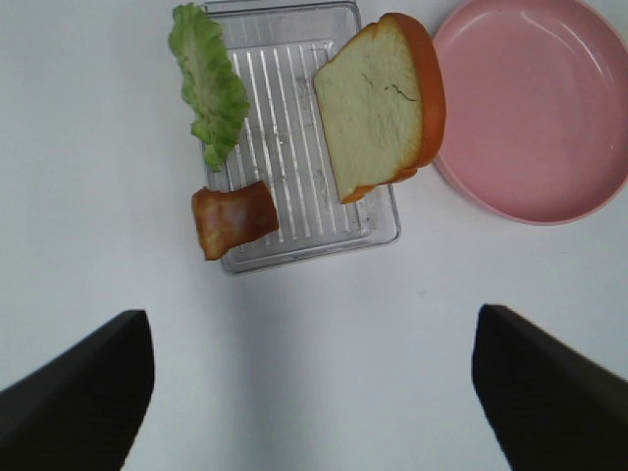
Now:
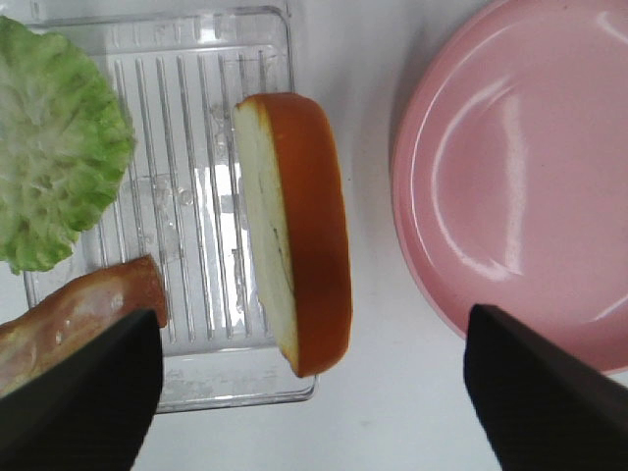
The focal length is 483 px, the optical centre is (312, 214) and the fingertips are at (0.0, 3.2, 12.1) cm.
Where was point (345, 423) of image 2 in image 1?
[408, 293]
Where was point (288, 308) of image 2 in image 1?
[410, 123]
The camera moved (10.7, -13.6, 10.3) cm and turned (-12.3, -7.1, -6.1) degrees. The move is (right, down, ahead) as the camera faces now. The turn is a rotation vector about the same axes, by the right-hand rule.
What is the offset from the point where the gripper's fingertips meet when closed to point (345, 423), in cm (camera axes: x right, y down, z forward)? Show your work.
Match in image 1: (408, 293)
Lens distortion: small
Without the rotation = (408, 293) rotated by (12.3, 7.1, 6.1) degrees = (467, 203)
Shift in y = 203 - 423 = -220 px
Pixels from centre = 203 - 214 = -11 px
Depth = (focal length × move down - pixels from centre × move ahead) / shift = (483 × (-13.6) - (-11) × 10.3) / (-220) = (-6568.8 - (-113.3)) / (-220) = -6455.5 / (-220) = 29.3 cm
Right of the camera = (x - centre x) × depth / focal length = (345 - 312) × 29.3 / 483 = 2.0 cm
Down from the camera = (y - centre y) × depth / focal length = (423 - 214) × 29.3 / 483 = 12.7 cm
Offset = (right, down, depth) - fingertips = (2.0, 12.7, 29.3) - (0.0, 3.2, 12.1) = (2.0, 9.5, 17.2) cm
Between the fingers? no
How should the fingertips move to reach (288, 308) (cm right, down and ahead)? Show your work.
Match in image 1: (410, 123)
Lens distortion: small
Without the rotation = (410, 123) rotated by (12.3, 7.1, 6.1) degrees = (499, 20)
Shift in y = 20 - 308 = -288 px
Pixels from centre = 20 - 214 = -194 px
Depth = (focal length × move down - pixels from centre × move ahead) / shift = (483 × (-13.6) - (-194) × 10.3) / (-288) = (-6568.8 - (-1998.2)) / (-288) = -4570.6 / (-288) = 15.9 cm
Right of the camera = (x - centre x) × depth / focal length = (288 - 312) × 15.9 / 483 = -0.8 cm
Down from the camera = (y - centre y) × depth / focal length = (308 - 214) × 15.9 / 483 = 3.1 cm
Offset = (right, down, depth) - fingertips = (-0.8, 3.1, 15.9) - (0.0, 3.2, 12.1) = (-0.8, -0.1, 3.8) cm
Between the fingers? no
